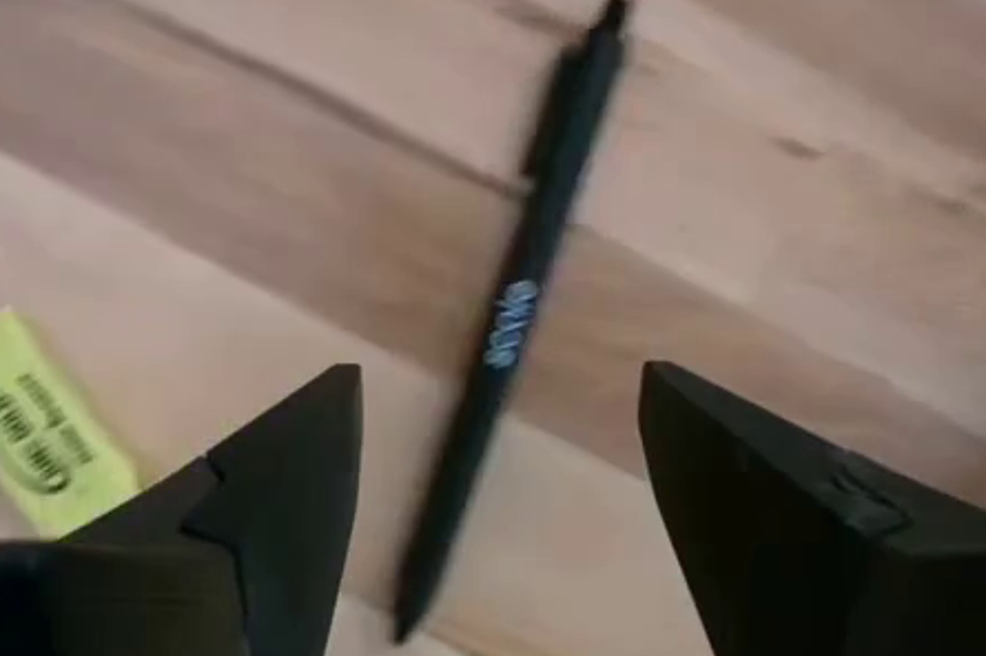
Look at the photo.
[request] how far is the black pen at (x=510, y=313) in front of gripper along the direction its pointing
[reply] 0.045 m in the pointing direction.
